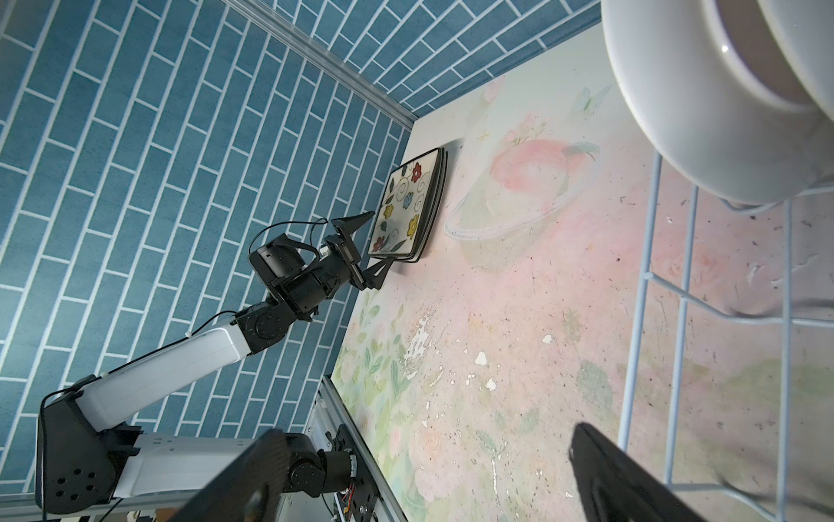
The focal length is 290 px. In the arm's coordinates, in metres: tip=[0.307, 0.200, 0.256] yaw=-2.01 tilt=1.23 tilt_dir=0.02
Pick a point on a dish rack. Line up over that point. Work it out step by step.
Dish rack: pixel (731, 492)
Spot straight below the gripper: (672, 454)
Offset right in the image ≈ 0.026 m
Offset up in the image ≈ -0.021 m
Image right, in the arm's axes = (cos(yaw), sin(yaw)) = (cos(-2.01), sin(-2.01)) = (-0.425, -0.905)
Image up, in the arm's axes = (-sin(yaw), cos(yaw)) = (0.905, -0.425)
Move = offset right × image right + offset up × image up = 0.026 × (-0.425, -0.905) + (-0.021) × (0.905, -0.425) = (-0.030, -0.015) m
Goal = tip + move = (0.307, 0.200) + (-0.030, -0.015) = (0.277, 0.185) m
Distance to move = √((-0.030)² + (-0.015)²) = 0.034 m
Lined up already (within 0.02 m)? 0.034 ≥ 0.02, so no
